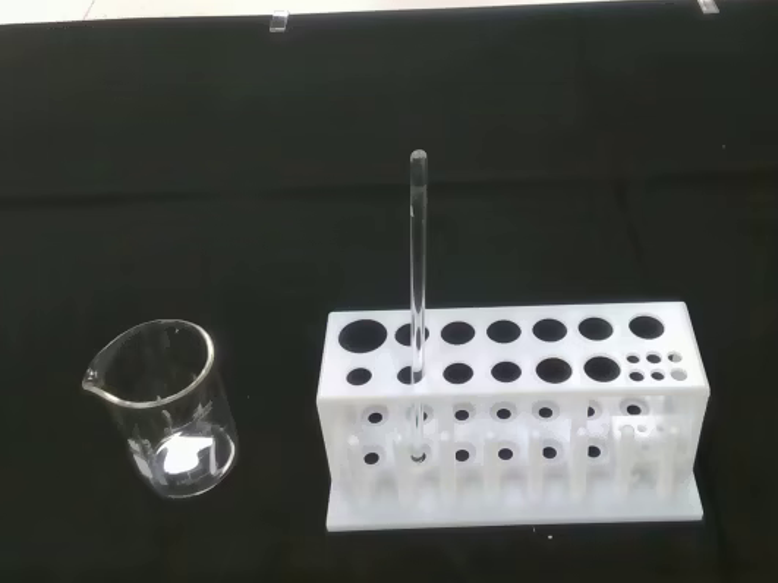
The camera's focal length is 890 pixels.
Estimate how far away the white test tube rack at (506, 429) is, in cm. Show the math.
Physical size ≈ 22.7 cm
Opposite edges: (320, 421), (705, 409)
Size in pixels = √((705 - 320)² + (421 - 409)²) = 385 px
Depth = focal length · physical size / size in pixels = 890 · 22.7 / 385 = 52.5 cm
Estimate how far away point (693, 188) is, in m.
0.801
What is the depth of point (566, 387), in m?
0.515
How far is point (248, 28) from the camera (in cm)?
103.7
